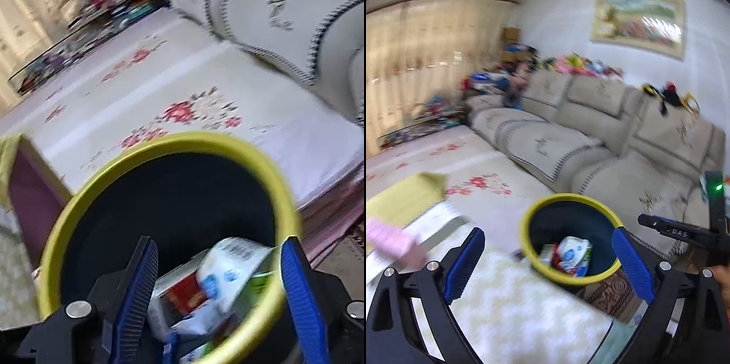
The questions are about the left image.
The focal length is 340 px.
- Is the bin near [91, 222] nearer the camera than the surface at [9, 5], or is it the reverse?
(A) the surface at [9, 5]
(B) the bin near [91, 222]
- B
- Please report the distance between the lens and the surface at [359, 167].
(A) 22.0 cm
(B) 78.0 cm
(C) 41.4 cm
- B
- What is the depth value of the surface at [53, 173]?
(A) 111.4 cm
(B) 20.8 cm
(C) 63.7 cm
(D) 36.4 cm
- C
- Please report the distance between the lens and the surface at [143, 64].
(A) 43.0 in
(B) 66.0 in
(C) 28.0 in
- B
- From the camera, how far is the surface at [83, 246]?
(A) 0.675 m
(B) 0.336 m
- B
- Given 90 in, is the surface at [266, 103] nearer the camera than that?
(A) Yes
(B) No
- A
